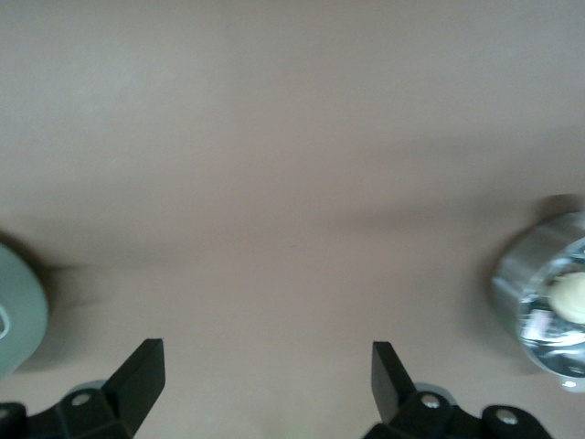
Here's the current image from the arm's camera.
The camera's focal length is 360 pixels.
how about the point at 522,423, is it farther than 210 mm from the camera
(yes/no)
no

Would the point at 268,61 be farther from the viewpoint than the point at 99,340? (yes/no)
no

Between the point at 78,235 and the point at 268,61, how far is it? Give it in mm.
378 mm

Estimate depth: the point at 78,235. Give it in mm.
Depth: 530 mm.

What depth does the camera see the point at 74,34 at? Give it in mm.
Looks like 442 mm.

